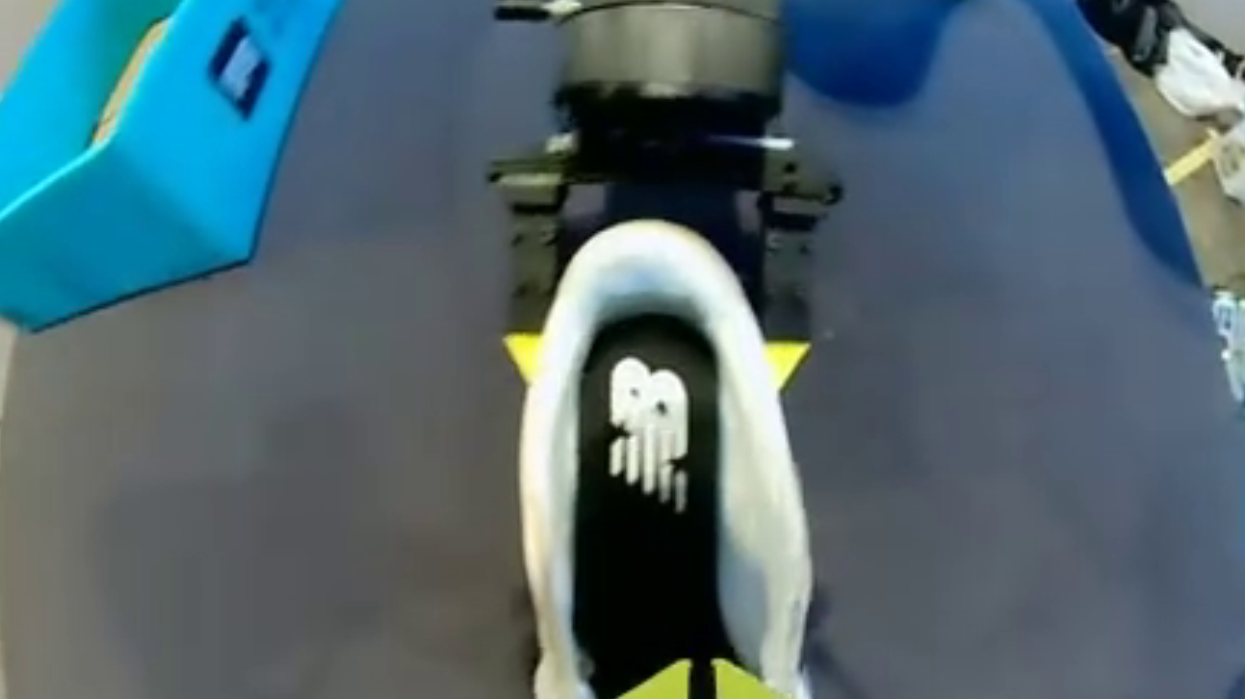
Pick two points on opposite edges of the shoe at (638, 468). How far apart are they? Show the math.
Actual size ≈ 8.7 cm
Edge pixels: (522, 476), (793, 459)
Apparent size = sqrt((793 - 522)^2 + (476 - 459)^2) = 272 px
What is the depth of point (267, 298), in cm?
28.4
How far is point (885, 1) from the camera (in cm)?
35.8
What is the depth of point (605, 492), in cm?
23.8
